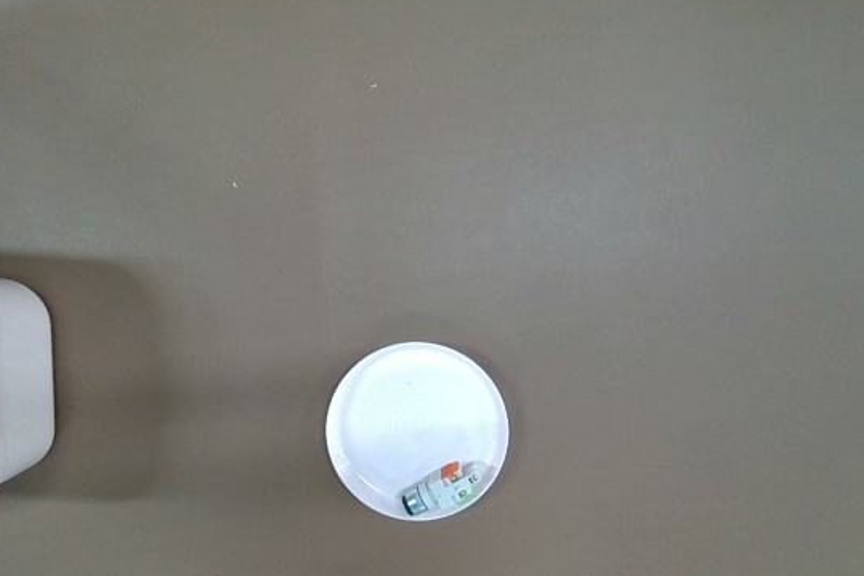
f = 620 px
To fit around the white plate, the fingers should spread 0.185 meters.
